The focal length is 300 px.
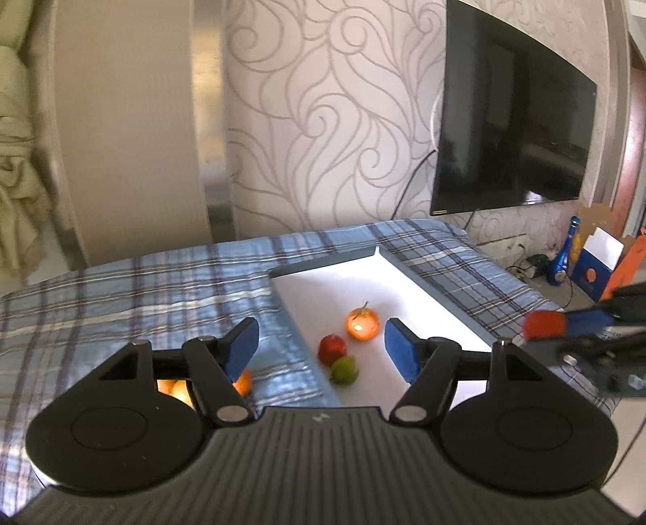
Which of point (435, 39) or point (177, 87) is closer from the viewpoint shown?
point (177, 87)

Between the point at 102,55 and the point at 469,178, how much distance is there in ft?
2.764

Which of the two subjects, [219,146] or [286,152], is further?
[286,152]

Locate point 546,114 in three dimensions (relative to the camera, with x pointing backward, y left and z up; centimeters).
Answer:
(-66.7, -69.1, 43.2)

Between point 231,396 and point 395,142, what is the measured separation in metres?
0.694

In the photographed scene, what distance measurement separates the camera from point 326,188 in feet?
2.181

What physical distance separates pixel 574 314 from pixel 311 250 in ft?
1.315

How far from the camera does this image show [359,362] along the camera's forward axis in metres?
0.301

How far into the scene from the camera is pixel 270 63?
491 millimetres

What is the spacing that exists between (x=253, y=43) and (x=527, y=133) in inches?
29.93

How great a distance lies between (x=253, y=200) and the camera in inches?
24.42

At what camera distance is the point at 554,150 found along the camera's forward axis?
29.72 inches

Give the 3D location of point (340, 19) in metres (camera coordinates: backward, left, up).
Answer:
(-0.481, -0.037, 0.481)

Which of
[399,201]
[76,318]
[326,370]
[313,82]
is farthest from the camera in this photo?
[399,201]

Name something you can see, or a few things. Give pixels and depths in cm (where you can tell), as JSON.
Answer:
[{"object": "tangerine", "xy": [362, 324], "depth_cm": 31.4}, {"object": "tray", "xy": [323, 282], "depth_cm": 41.1}, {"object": "TV", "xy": [508, 137], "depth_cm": 65.9}, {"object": "blue bottle", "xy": [565, 254], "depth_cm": 96.1}, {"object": "orange box", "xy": [626, 266]}]

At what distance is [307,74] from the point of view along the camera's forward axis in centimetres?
52.5

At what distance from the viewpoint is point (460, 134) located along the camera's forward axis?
0.606m

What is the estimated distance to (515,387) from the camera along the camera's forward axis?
6.1 centimetres
